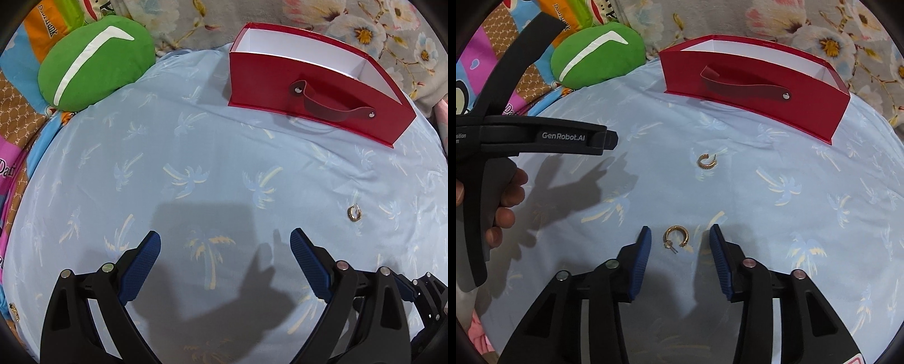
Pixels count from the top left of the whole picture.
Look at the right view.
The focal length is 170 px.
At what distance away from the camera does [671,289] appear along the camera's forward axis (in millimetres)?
103

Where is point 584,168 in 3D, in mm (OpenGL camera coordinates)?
(-116, 24, -185)

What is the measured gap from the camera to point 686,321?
0.088 m

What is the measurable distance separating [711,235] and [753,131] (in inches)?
6.27

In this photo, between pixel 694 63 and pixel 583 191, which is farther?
pixel 694 63

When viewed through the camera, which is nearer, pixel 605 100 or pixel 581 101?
pixel 605 100

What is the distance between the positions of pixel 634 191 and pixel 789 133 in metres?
0.219

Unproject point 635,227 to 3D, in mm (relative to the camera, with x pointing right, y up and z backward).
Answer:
(-37, -31, -135)

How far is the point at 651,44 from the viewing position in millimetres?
484

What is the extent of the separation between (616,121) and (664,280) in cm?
23.9

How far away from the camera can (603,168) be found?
181 millimetres

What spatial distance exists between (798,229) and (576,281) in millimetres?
161

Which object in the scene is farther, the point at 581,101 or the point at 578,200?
the point at 581,101

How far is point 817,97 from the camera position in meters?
0.160

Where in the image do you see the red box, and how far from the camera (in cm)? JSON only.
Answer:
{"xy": [753, 93], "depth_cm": 20.5}

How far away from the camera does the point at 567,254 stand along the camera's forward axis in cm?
12.0

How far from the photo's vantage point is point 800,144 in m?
0.190

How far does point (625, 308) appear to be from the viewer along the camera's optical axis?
94 millimetres
